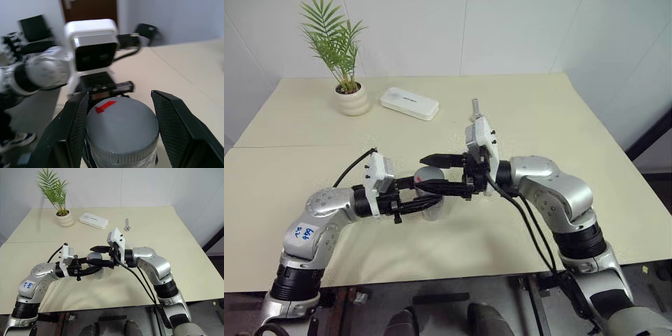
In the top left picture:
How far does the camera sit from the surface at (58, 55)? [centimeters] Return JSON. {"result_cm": 22.5}
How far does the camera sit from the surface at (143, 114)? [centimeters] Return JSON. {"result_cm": 9.4}
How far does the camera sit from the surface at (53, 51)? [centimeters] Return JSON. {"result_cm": 22.9}
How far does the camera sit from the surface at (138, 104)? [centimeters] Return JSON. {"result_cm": 10.3}
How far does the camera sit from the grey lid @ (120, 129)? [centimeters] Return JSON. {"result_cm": 8.5}
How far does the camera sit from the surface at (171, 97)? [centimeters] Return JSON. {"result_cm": 8.2}
